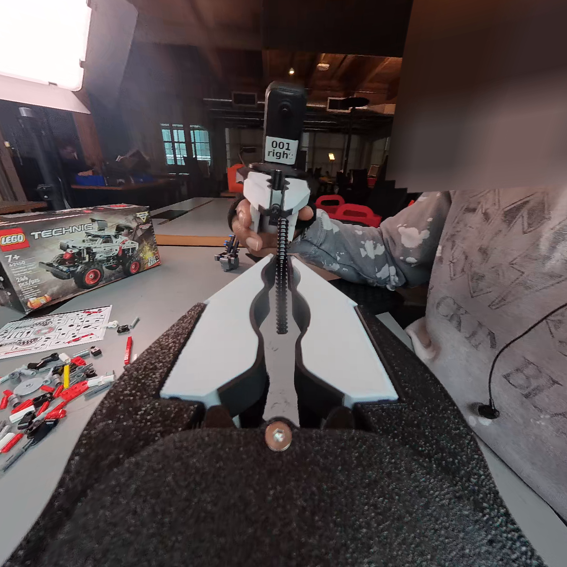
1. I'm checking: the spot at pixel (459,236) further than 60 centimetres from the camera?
No
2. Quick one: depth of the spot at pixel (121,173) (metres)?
2.882
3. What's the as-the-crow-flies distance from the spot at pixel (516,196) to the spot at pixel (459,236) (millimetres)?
68
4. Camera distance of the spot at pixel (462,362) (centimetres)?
26.1
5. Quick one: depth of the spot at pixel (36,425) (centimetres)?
21.6
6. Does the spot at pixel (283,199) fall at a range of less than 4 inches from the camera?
No
